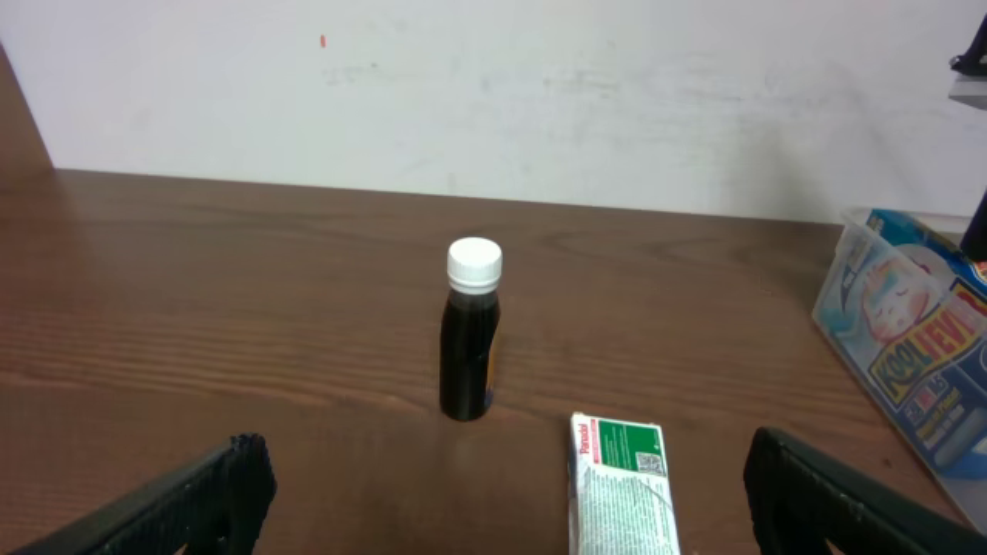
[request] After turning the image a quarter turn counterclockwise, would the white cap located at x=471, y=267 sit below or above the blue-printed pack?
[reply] below
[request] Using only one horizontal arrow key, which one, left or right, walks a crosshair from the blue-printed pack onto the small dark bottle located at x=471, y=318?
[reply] left
